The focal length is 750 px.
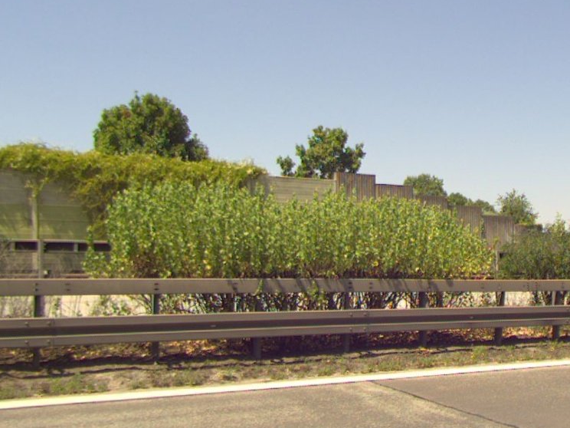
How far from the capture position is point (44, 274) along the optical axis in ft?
35.9

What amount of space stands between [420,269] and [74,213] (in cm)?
2046

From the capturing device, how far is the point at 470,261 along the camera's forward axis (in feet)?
38.5

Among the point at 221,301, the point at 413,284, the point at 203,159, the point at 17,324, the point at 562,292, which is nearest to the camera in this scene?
the point at 17,324

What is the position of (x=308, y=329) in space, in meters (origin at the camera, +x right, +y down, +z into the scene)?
(0.32, 1.47, 10.03)

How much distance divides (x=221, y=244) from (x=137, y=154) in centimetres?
2098

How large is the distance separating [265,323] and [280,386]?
136 cm

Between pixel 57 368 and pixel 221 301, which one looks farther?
pixel 221 301

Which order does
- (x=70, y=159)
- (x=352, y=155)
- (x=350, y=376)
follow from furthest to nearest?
(x=352, y=155)
(x=70, y=159)
(x=350, y=376)

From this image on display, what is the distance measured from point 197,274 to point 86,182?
2007 cm

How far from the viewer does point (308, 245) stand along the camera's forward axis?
34.1 feet

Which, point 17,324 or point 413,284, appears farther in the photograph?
point 413,284

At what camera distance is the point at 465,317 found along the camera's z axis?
11065 mm

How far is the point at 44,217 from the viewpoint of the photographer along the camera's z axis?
94.2 feet

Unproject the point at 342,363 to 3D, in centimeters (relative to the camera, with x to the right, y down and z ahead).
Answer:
(76, 189, 982)

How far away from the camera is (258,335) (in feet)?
31.6

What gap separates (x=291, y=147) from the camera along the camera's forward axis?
40.6m

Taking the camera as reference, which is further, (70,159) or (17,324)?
(70,159)

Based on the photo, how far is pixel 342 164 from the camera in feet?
131

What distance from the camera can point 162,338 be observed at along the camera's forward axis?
30.2 ft

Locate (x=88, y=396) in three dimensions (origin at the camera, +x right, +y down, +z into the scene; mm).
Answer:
(-2041, 1864, 8274)

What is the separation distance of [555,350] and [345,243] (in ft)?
12.4

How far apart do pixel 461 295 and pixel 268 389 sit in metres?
5.04
